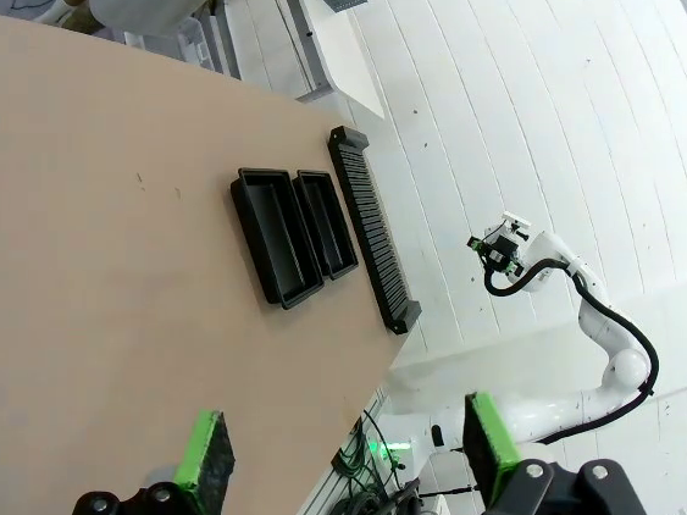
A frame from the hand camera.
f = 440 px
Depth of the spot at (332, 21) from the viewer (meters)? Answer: approx. 1.399 meters
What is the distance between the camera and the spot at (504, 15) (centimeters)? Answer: approx. 187.5 centimeters
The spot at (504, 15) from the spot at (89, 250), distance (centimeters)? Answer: approx. 220.2 centimeters
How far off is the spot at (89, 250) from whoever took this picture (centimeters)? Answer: approx. 33.4 centimeters
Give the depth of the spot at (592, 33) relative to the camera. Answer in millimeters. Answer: approx. 1728 millimeters
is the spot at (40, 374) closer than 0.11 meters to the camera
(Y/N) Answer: N
